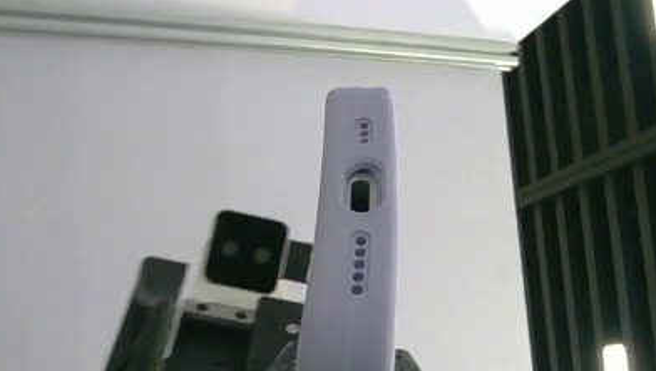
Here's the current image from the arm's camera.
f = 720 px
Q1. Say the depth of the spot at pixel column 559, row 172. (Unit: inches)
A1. Around 110.1 in

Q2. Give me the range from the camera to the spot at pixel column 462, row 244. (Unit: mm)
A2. Around 1014 mm

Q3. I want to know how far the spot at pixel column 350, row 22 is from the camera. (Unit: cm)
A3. Around 99.4 cm

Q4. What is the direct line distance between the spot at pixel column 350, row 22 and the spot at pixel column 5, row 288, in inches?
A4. Around 21.5 in

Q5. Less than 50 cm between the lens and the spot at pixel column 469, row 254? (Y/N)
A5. N

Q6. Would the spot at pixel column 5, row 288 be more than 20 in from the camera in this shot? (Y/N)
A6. Y

